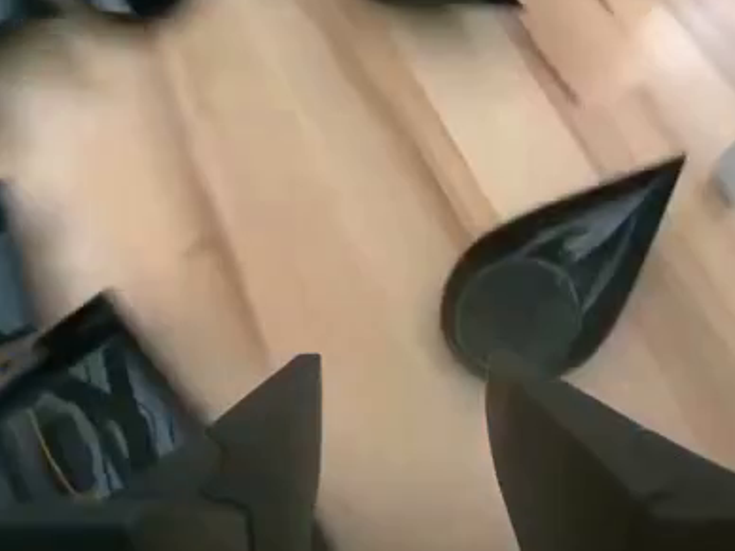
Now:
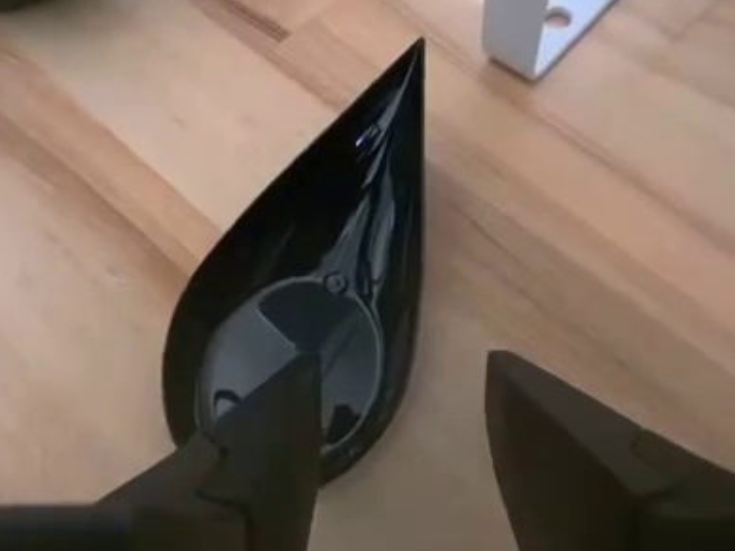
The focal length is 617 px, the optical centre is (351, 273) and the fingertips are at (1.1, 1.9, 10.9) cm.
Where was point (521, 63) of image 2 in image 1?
[732, 192]
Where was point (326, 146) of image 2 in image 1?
[587, 199]
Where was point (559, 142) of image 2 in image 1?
[734, 251]
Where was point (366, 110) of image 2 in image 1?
[622, 188]
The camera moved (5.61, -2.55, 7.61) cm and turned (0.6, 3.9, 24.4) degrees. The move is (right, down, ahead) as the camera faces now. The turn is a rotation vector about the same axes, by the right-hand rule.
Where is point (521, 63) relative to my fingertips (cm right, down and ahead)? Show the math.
Same point in image 1: (732, 192)
Lens distortion: small
Corrected for the turn = (732, 192) rotated by (-0.6, -3.9, -24.4) degrees = (614, 65)
Shift in x = 614 - 521 = 93 px
Pixels from centre = 614 - 351 = 263 px
Depth = (focal length * move right - pixels from centre * move ahead) / shift = (617 * 5.61 - 263 * 7.61) / 93 = (3461.37 - 2001.43) / 93 = 1459.94 / 93 = 15.7 cm
Right of the camera = (x - centre x) * depth / focal length = (521 - 351) * 15.7 / 617 = 4.3 cm
Down from the camera = (y - centre y) * depth / focal length = (63 - 273) * 15.7 / 617 = -5.3 cm
Offset = (right, down, depth) - fingertips = (4.3, -5.3, 15.7) - (1.1, 1.9, 10.9) = (3.2, -7.2, 4.8) cm
If I closed now, would that point be between the fingertips? no
